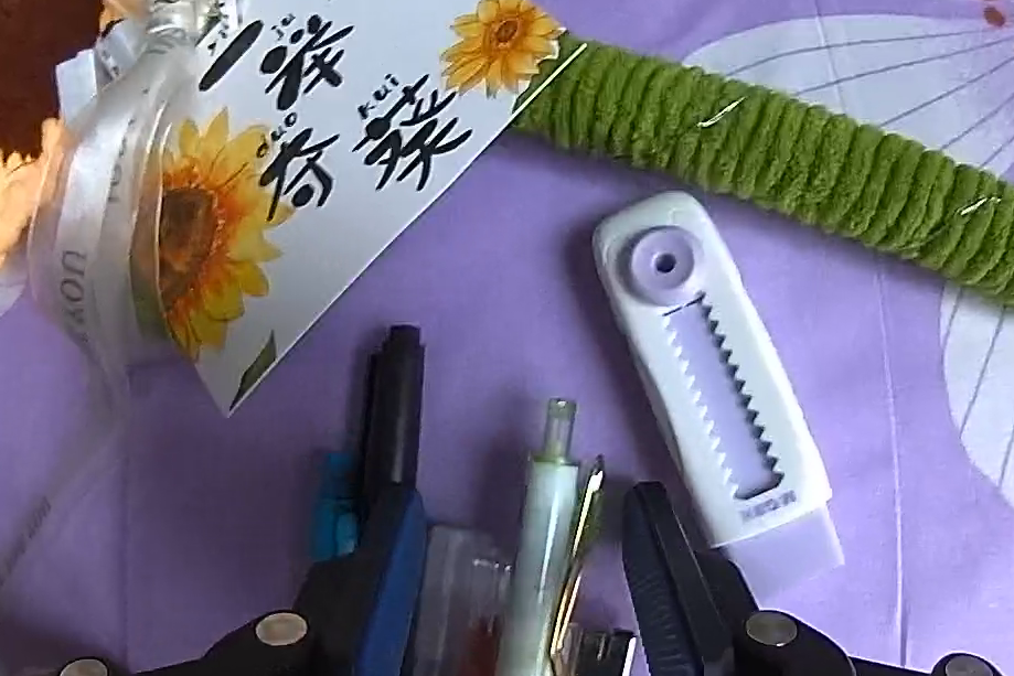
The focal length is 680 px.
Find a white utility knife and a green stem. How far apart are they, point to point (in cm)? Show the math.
White utility knife: at (714, 388), depth ≈ 11.5 cm
Green stem: at (802, 157), depth ≈ 11.2 cm
Offset in the image plane ≈ 4.4 cm
Depth offset = 11.5 - 11.2 = 0.3 cm
Distance = sqrt(offset in the image plane^2 + depth offset^2) = sqrt(4.4^2 + 0.3^2) = 4.4 cm
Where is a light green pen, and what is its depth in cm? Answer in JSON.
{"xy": [526, 653], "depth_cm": 10.9}
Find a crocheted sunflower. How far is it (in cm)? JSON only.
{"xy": [19, 57], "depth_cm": 16.3}
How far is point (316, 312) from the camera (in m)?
0.13
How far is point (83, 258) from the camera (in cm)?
12.7
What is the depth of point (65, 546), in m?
0.17
